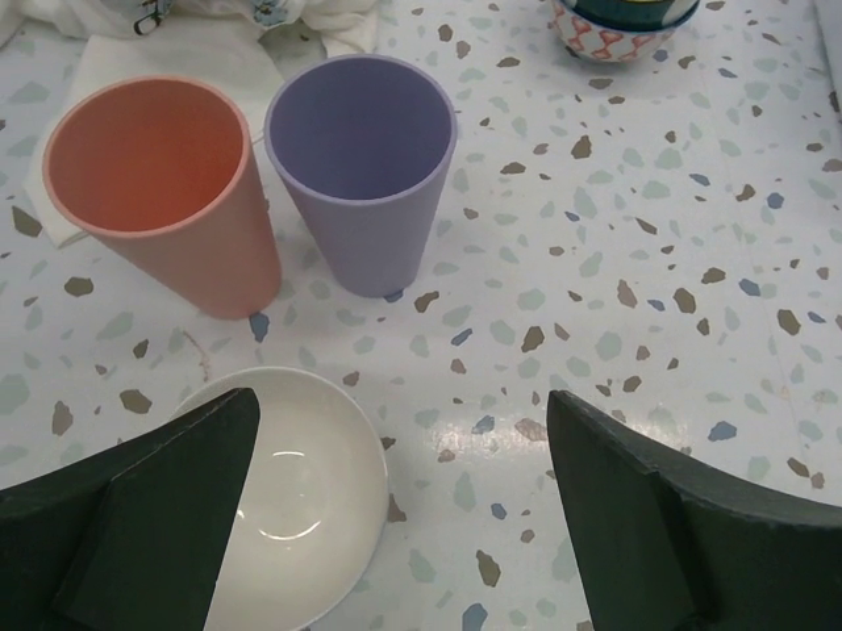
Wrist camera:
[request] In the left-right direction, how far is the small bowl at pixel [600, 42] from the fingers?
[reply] The arm's lateral step to align the jaws with the small bowl at pixel [600, 42] is 136 mm to the right.
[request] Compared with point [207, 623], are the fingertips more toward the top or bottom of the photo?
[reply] The fingertips are nearer the top of the photo than point [207, 623].
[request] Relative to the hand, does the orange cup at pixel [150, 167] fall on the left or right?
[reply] For alignment with the orange cup at pixel [150, 167], the direction of travel is left.
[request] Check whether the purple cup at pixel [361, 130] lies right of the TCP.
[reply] no
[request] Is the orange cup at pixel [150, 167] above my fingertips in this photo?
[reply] Yes.
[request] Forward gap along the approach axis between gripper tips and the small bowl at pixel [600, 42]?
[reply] Looking down the gripper's axis, the fingertips are behind the small bowl at pixel [600, 42] by 317 mm.
